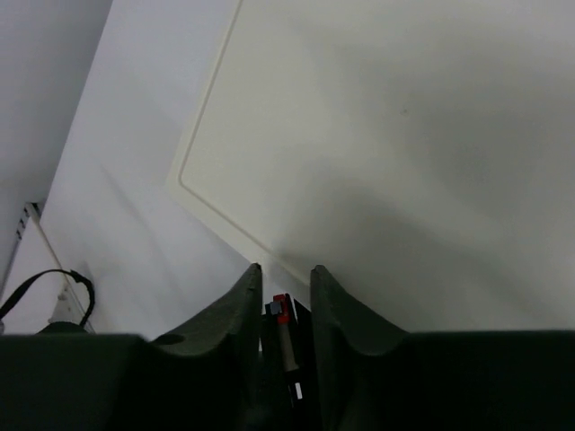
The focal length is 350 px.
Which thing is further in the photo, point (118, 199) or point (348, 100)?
point (118, 199)

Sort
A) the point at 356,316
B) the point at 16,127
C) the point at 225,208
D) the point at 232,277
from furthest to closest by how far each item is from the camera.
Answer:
the point at 16,127, the point at 232,277, the point at 225,208, the point at 356,316

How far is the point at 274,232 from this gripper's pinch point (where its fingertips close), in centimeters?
2.1

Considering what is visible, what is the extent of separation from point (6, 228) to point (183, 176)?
77.8cm

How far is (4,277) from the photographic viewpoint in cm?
81.2

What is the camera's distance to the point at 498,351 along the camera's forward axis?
3.3 centimetres

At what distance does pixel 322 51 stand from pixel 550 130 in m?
0.090

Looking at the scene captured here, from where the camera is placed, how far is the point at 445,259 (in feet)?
0.387

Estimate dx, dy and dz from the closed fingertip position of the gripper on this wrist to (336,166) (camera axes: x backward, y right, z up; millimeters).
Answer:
(5, 20, 43)

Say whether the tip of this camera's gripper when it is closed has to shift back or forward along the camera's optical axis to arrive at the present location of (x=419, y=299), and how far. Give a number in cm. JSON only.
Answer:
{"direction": "back", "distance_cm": 2.6}

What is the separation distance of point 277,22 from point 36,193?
782 mm

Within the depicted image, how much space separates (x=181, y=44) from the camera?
17.68 inches

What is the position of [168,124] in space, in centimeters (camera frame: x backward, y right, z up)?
(-46.2, -16.5, 12.6)

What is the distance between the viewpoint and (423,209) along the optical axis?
12.3 cm

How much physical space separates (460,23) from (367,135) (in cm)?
4.7

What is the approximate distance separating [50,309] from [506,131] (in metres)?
0.757

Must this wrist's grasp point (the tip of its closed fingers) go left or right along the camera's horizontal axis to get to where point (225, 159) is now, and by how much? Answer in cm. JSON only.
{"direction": "left", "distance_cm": 3.2}

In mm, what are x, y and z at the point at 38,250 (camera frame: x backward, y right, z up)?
(-678, -496, -58)

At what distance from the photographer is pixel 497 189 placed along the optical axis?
0.358ft

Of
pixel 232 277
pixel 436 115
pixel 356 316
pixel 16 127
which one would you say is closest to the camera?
pixel 356 316

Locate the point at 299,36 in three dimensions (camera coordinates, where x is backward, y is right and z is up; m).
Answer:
(-0.155, 0.002, 0.081)

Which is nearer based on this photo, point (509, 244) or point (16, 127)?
point (509, 244)

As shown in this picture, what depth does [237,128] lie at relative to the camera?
6.93 inches

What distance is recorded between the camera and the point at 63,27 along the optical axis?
0.582 m

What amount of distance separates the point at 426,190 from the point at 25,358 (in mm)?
117

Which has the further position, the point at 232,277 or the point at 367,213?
the point at 232,277

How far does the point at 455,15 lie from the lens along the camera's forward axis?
11.9 centimetres
